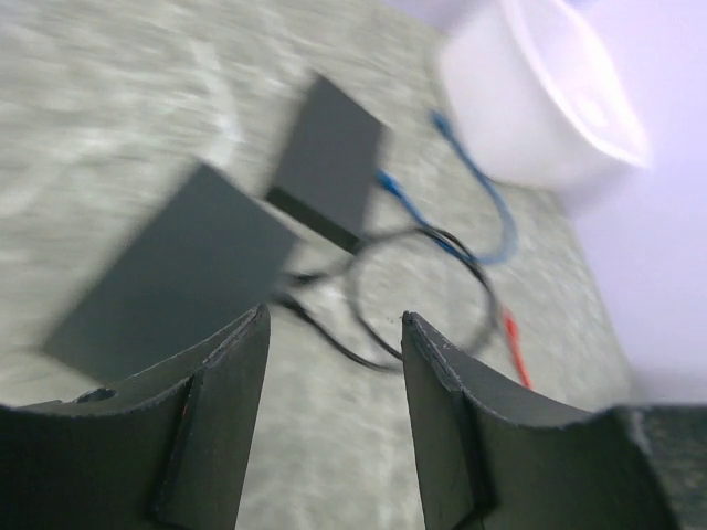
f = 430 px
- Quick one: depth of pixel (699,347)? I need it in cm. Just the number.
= 66.9
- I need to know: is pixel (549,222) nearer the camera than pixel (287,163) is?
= Nope.
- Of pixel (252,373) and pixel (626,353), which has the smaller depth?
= pixel (252,373)
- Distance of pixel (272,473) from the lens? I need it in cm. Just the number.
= 28.7
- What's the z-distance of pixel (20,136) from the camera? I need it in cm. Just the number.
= 26.2
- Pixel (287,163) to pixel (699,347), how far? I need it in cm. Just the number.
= 70.6
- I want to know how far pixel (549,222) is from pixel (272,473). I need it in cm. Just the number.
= 60.4
